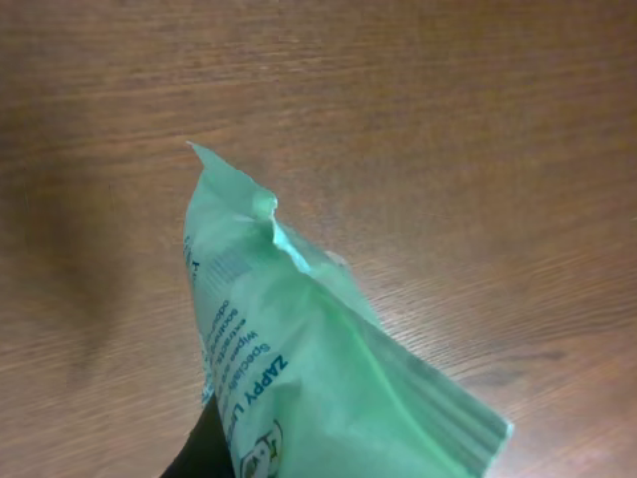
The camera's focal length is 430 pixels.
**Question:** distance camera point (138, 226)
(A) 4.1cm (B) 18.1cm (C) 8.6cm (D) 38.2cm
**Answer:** B

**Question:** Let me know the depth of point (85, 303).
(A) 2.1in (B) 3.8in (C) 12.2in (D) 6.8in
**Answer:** D

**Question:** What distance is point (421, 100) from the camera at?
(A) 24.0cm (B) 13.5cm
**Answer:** A

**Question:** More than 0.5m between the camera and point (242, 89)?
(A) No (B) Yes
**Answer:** A

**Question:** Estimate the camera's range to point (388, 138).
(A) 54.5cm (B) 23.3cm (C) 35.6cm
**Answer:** B

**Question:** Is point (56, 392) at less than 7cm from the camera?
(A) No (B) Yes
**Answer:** A

